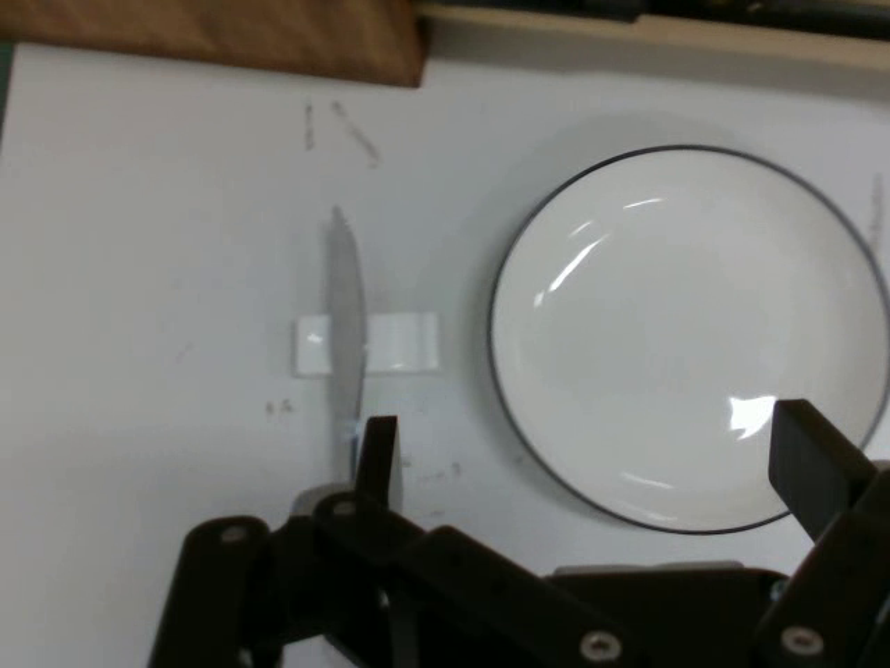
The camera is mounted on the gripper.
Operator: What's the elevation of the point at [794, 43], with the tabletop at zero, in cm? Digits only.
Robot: 4.5
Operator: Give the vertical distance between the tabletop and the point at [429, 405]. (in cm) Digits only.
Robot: 0.0
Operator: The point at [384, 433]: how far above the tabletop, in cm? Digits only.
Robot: 25.8
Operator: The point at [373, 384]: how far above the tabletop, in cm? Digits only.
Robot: 0.0
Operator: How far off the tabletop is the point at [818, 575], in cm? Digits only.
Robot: 31.5
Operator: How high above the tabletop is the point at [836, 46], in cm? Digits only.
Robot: 4.6
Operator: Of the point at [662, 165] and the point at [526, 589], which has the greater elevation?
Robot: point at [526, 589]
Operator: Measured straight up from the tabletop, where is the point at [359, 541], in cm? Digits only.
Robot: 30.1
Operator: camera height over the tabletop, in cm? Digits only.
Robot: 42.6
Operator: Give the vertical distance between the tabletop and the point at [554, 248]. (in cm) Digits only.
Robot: 1.9
